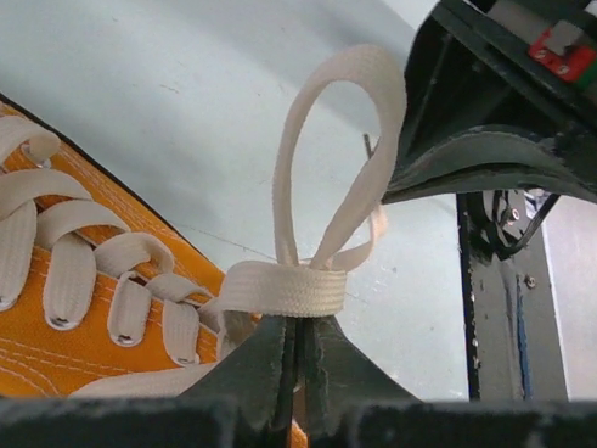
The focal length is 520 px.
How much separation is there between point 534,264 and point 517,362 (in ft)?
0.328

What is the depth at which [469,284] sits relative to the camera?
36.6cm

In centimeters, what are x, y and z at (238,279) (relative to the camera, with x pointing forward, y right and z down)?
(11.6, -1.3, 1.2)

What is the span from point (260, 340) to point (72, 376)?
0.068 meters

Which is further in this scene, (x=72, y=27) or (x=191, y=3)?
(x=191, y=3)

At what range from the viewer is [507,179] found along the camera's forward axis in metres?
0.176

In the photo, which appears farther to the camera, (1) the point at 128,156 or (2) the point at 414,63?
(1) the point at 128,156

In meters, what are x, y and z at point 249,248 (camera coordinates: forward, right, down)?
(0.251, -0.023, 0.012)

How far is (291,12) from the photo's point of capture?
0.336m

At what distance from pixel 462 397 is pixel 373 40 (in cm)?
26.0

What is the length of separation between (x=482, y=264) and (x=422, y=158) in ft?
0.743

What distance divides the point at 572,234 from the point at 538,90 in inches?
17.53

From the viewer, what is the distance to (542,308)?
420mm

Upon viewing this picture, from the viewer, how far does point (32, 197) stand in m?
0.142

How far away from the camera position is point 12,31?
210 millimetres

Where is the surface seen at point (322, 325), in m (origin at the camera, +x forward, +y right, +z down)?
(0.113, 0.005, 0.022)

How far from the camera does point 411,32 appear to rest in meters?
0.441

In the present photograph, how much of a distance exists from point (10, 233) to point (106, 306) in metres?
0.030

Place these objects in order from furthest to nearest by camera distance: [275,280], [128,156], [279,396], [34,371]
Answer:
1. [128,156]
2. [34,371]
3. [275,280]
4. [279,396]

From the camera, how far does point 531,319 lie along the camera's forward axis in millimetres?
402

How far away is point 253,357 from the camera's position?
0.095 m

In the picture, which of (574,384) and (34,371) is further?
(574,384)

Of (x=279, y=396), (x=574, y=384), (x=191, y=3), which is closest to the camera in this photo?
(x=279, y=396)
